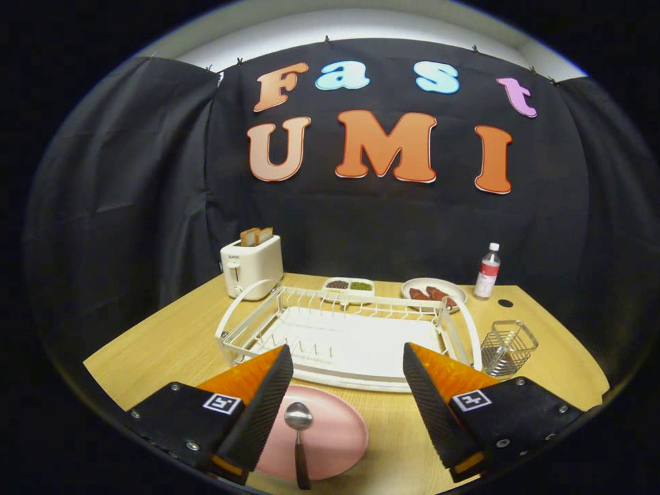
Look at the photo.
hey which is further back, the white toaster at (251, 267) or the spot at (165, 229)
The spot at (165, 229)

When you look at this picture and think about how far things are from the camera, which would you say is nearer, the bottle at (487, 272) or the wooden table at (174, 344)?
The wooden table

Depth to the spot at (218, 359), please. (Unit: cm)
31.8 centimeters

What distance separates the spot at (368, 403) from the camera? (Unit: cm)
24.0 centimeters

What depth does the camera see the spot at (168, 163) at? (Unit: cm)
68.1 centimeters

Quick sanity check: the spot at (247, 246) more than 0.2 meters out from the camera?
Yes

